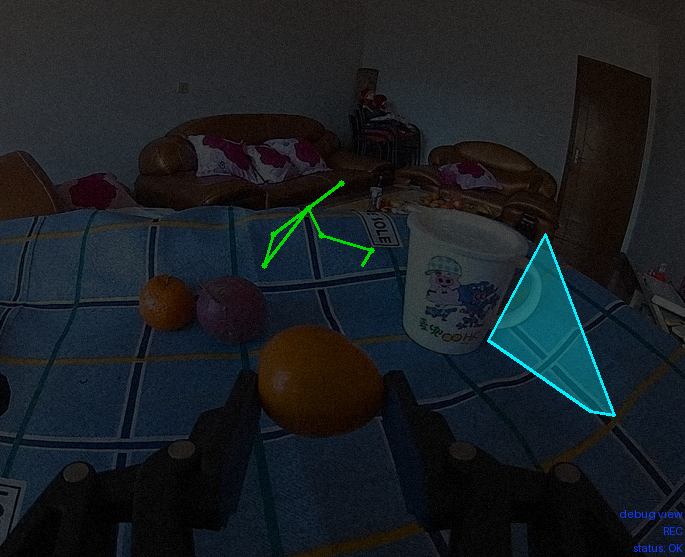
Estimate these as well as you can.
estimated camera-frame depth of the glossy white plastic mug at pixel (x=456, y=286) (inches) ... 10
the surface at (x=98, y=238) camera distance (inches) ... 12
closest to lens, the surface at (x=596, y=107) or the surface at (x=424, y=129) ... surface at (x=596, y=107)
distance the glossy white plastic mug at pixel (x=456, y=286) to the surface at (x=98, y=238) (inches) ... 13
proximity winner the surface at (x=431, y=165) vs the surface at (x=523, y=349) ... surface at (x=523, y=349)
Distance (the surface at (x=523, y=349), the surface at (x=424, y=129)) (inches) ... 163
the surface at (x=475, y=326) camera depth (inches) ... 11
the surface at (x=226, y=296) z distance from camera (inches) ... 10
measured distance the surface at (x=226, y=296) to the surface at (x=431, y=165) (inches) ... 142
